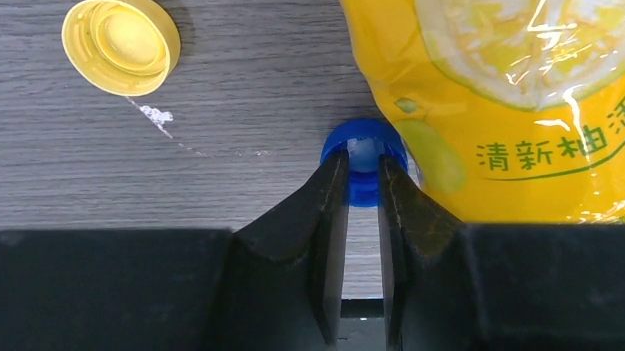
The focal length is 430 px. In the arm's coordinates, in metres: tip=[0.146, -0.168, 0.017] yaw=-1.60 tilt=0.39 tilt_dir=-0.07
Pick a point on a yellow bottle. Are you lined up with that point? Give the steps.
Yellow bottle: at (544, 51)
Going straight down, the gripper lands at: (358, 165)
Offset right in the image ≈ 0.036 m
Offset up in the image ≈ 0.057 m
Image right, in the arm's axes = (cos(yaw), sin(yaw)) = (cos(-1.60), sin(-1.60)) = (-0.029, -1.000)
Image up, in the arm's axes = (-sin(yaw), cos(yaw)) = (1.000, -0.029)
Move = offset right × image right + offset up × image up = 0.036 × (-0.029, -1.000) + 0.057 × (1.000, -0.029) = (0.056, -0.038) m
New position = tip + move = (0.146, -0.168) + (0.056, -0.038) = (0.202, -0.206) m
Length of the move = √(0.056² + (-0.038)²) = 0.068 m
Lined up (within 0.02 m)? 0.068 ≥ 0.02, so no
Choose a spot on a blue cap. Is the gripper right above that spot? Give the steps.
Blue cap: at (365, 141)
Going straight down, the gripper lands at: (358, 165)
Offset right in the image ≈ 0.002 m
Offset up in the image ≈ 0.010 m
Image right, in the arm's axes = (cos(yaw), sin(yaw)) = (cos(-1.60), sin(-1.60)) = (-0.029, -1.000)
Image up, in the arm's axes = (-sin(yaw), cos(yaw)) = (1.000, -0.029)
Move = offset right × image right + offset up × image up = 0.002 × (-0.029, -1.000) + 0.010 × (1.000, -0.029) = (0.010, -0.002) m
New position = tip + move = (0.146, -0.168) + (0.010, -0.002) = (0.156, -0.170) m
Length of the move = √(0.010² + (-0.002)²) = 0.010 m
Lined up (within 0.02 m)? 0.010 < 0.02, so yes
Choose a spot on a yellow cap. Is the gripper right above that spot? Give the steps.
Yellow cap: at (121, 42)
Going straight down, the gripper lands at: (358, 165)
Offset right in the image ≈ -0.074 m
Offset up in the image ≈ 0.042 m
Image right, in the arm's axes = (cos(yaw), sin(yaw)) = (cos(-1.60), sin(-1.60)) = (-0.029, -1.000)
Image up, in the arm's axes = (-sin(yaw), cos(yaw)) = (1.000, -0.029)
Move = offset right × image right + offset up × image up = -0.074 × (-0.029, -1.000) + 0.042 × (1.000, -0.029) = (0.044, 0.073) m
New position = tip + move = (0.146, -0.168) + (0.044, 0.073) = (0.190, -0.095) m
Length of the move = √(0.044² + 0.073²) = 0.085 m
Lined up (within 0.02 m)? 0.085 ≥ 0.02, so no
